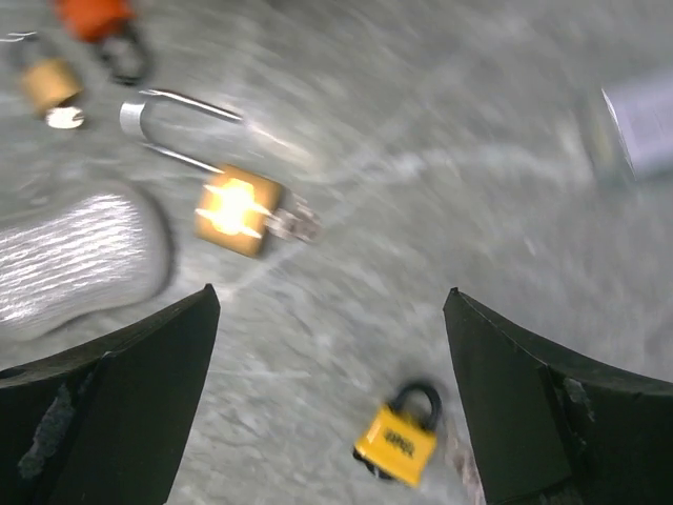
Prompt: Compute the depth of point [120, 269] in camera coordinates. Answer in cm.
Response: ~30.1 cm

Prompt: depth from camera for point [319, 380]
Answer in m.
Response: ~0.307 m

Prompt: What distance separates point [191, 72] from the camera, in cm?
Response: ~30.2 cm

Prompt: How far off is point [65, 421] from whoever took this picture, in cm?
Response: ~7.1 cm

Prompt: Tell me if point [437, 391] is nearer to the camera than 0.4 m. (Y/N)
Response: Y

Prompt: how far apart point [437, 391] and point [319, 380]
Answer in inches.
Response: ~3.4 in

